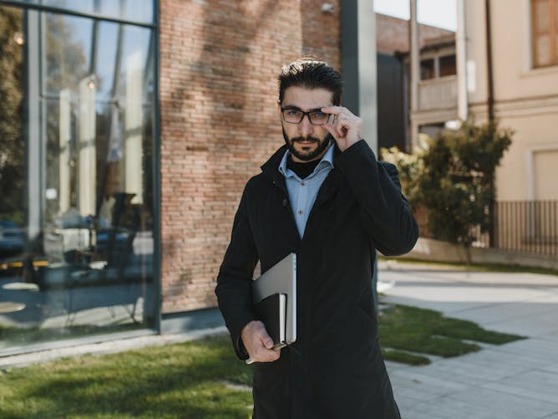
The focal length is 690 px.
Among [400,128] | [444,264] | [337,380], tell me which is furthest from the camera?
[400,128]

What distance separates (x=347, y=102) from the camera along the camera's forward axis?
9951 millimetres

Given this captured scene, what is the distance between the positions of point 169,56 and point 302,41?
2.28m

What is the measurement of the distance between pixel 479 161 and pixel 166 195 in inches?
435

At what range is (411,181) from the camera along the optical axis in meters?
18.6

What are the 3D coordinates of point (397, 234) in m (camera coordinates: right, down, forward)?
(0.35, 0.08, 2.06)

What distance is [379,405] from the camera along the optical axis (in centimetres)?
220

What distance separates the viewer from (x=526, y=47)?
1992 cm

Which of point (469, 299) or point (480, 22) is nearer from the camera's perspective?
point (469, 299)

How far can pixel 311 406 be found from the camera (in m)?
2.16

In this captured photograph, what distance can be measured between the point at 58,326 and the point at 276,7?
530 centimetres

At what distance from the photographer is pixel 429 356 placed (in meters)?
7.54

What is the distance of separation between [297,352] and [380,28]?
3492cm

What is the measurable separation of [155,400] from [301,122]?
4.21m

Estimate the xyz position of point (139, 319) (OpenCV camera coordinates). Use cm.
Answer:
(-174, 137, 863)

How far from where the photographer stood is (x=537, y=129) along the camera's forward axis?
1967cm

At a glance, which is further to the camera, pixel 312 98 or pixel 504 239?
pixel 504 239

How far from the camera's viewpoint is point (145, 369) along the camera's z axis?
6925mm

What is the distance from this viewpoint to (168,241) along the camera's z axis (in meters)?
8.87

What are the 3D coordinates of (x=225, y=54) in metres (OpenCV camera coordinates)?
(-0.74, -2.11, 9.41)

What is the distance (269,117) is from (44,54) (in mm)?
3233

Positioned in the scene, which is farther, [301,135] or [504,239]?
[504,239]

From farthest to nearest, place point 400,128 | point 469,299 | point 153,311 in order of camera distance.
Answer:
point 400,128, point 469,299, point 153,311
